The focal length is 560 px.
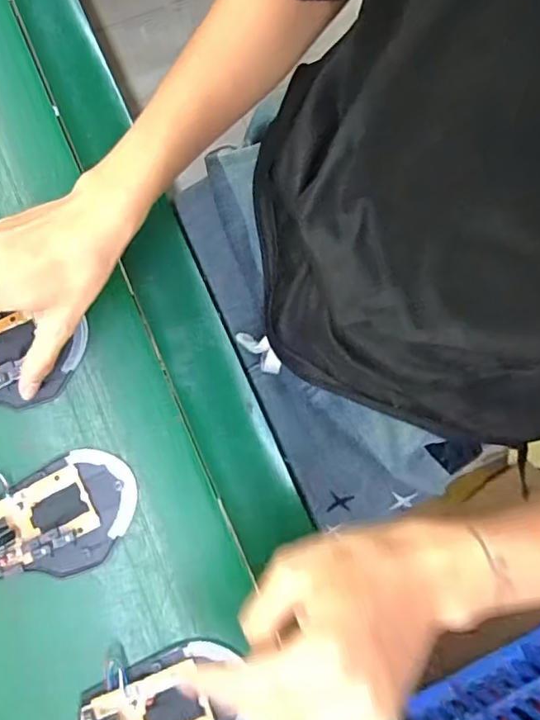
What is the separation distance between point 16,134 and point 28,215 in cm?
11.8

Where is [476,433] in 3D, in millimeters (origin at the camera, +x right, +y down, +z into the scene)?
(145, 50, 476)

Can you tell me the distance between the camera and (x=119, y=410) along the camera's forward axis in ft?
1.287

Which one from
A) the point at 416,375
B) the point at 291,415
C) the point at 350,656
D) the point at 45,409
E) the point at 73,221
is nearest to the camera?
the point at 350,656

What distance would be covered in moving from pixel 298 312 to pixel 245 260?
0.230ft

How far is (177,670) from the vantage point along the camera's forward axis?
38.2 centimetres

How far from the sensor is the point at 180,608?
39.2 centimetres

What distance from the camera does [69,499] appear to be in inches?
14.68

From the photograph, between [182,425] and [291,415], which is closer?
[182,425]

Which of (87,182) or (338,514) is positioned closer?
(87,182)

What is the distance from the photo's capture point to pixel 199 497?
0.403m

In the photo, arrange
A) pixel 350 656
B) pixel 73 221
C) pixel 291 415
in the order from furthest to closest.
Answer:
pixel 291 415, pixel 73 221, pixel 350 656

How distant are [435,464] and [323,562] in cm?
21.9

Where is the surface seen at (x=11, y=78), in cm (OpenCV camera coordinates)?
(-20.7, -22.7, 39.4)

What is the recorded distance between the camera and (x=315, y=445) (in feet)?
1.704

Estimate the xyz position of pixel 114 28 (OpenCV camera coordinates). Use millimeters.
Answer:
(-344, -742, 1130)

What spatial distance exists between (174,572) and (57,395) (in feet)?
0.472

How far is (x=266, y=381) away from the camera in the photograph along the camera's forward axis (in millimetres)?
509

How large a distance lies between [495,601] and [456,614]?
23 millimetres

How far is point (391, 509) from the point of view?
53.7 centimetres

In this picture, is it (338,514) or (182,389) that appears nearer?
(182,389)

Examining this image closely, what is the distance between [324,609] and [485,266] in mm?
195

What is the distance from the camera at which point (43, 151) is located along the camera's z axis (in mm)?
400
